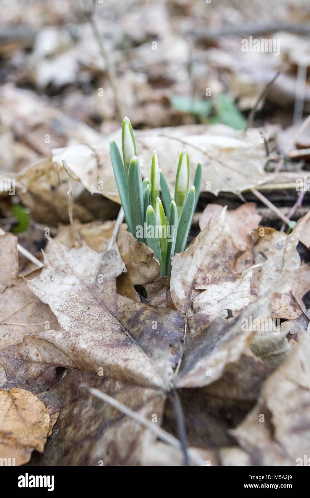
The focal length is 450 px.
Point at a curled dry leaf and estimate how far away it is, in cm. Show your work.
Pixel: (199, 146)
Edge pixels: (20, 174), (263, 154)
Size in the image = sqrt((263 - 20)^2 + (174 - 154)^2) = 244 px
Real size ≈ 15.1 cm
Distance from the camera = focal length * real size / size in the image = 450 * 15.1 / 244 = 27.8 cm
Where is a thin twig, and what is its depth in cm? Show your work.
Pixel: (144, 422)
Edge pixels: (81, 384), (204, 463)
Size in the image = sqrt((204 - 81)^2 + (463 - 384)^2) = 146 px
Real size ≈ 5.1 cm
Distance from the camera = focal length * real size / size in the image = 450 * 5.1 / 146 = 15.7 cm
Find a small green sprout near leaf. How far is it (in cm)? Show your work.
Pixel: (150, 201)
Edge pixels: (123, 120), (169, 274)
Size in the image = sqrt((169 - 123)^2 + (274 - 120)^2) = 161 px
Real size ≈ 7.6 cm
Distance from the camera = focal length * real size / size in the image = 450 * 7.6 / 161 = 21.2 cm
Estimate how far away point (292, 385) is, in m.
0.159
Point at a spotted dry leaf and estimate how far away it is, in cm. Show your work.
Pixel: (103, 321)
Edge pixels: (42, 274), (172, 374)
Size in the image = sqrt((172 - 42)^2 + (374 - 274)^2) = 164 px
Real size ≈ 7.4 cm
Distance from the camera = focal length * real size / size in the image = 450 * 7.4 / 164 = 20.3 cm
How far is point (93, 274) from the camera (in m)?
0.226
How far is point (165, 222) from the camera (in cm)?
20.8
